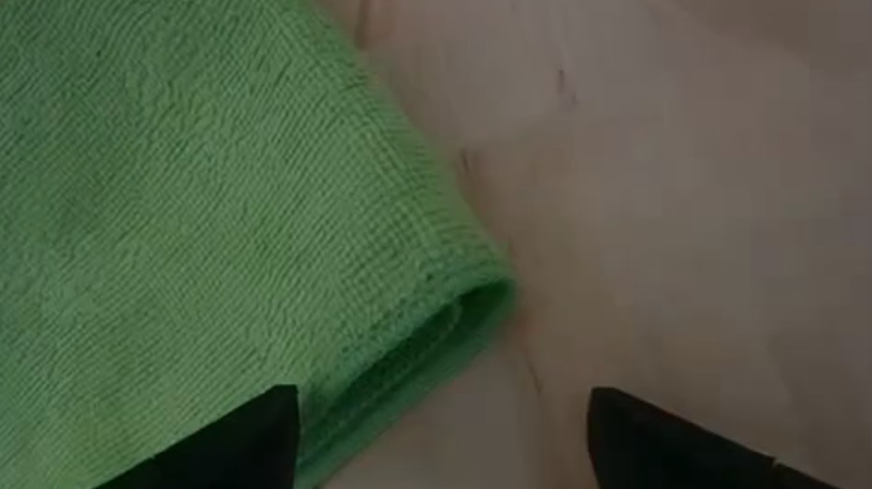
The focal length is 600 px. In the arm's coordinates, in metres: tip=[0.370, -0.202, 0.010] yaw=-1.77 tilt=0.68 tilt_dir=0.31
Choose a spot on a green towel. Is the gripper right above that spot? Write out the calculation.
Green towel: pixel (149, 230)
Going straight down, the gripper lands at: (473, 424)
Gap right in the image ~ -0.080 m
Gap up in the image ~ 0.050 m
Image right, in the arm's axes = (cos(yaw), sin(yaw)) = (cos(-1.77), sin(-1.77)) = (-0.198, -0.980)
Image up, in the arm's axes = (-sin(yaw), cos(yaw)) = (0.980, -0.198)
Move = gap right * image right + gap up * image up = -0.080 * (-0.198, -0.980) + 0.050 * (0.980, -0.198) = (0.065, 0.068) m
New position = tip + move = (0.370, -0.202) + (0.065, 0.068) = (0.435, -0.134) m
Length of the move = sqrt(0.065**2 + 0.068**2) = 0.094 m
Lined up (within 0.02 m)? 0.094 >= 0.02, so no
